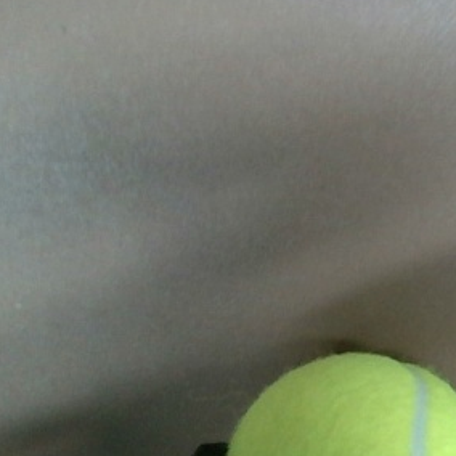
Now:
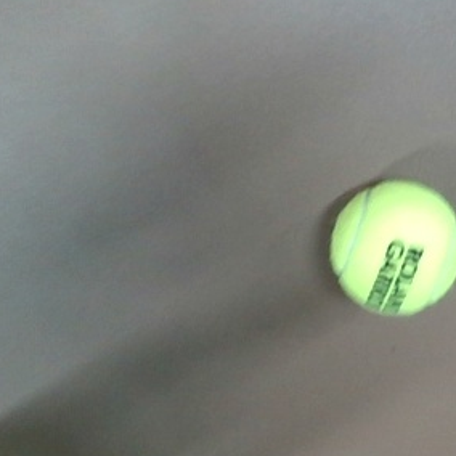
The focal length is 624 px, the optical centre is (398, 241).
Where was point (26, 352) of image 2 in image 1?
[88, 392]
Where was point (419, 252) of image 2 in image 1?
out of view
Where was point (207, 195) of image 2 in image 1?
out of view
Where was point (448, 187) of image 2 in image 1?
out of view
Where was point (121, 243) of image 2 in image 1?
[338, 211]
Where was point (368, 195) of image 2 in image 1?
out of view
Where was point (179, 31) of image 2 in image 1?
out of view
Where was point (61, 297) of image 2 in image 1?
[186, 299]
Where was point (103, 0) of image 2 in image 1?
out of view
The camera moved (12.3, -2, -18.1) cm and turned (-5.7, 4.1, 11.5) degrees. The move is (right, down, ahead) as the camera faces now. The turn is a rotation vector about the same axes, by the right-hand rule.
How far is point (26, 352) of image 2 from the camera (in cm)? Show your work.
Same point in image 1: (88, 392)
Lens distortion: too large to triangulate
Estimated depth ≈ 35.7 cm
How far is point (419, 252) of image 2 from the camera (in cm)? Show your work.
Same point in image 1: out of view, so can't triangulate
Estimated depth ≈ 30.0 cm
